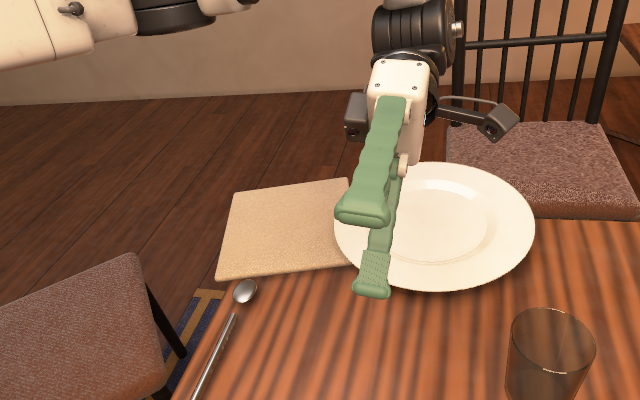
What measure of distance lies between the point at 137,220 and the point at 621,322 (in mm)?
2063

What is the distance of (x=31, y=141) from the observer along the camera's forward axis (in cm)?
312.5

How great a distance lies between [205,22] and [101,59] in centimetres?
330.4

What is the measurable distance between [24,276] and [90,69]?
6.681ft

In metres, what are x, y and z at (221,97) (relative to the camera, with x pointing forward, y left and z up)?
(3.209, 0.733, 0.763)

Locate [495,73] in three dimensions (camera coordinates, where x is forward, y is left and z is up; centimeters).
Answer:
(266.2, -108.3, 78.1)

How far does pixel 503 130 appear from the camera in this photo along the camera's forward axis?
1.244ft

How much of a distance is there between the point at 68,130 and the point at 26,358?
2668 millimetres

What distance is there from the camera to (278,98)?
3.030 m

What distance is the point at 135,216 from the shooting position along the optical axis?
216.9 cm

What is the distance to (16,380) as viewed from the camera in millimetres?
915

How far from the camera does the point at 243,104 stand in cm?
304.5

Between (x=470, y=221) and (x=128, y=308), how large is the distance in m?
0.809

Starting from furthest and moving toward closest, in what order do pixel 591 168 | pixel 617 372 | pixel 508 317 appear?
pixel 591 168, pixel 508 317, pixel 617 372

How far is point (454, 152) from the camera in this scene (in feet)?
4.337

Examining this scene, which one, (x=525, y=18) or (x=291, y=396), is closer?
(x=291, y=396)

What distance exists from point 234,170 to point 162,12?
192.2 centimetres

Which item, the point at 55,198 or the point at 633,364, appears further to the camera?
the point at 55,198

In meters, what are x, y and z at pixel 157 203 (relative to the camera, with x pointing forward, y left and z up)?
(2.230, 0.840, -0.018)

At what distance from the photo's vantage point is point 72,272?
1.906m

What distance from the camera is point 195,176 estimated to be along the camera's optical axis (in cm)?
238.0

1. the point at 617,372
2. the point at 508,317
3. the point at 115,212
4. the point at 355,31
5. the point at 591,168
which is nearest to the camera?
the point at 617,372
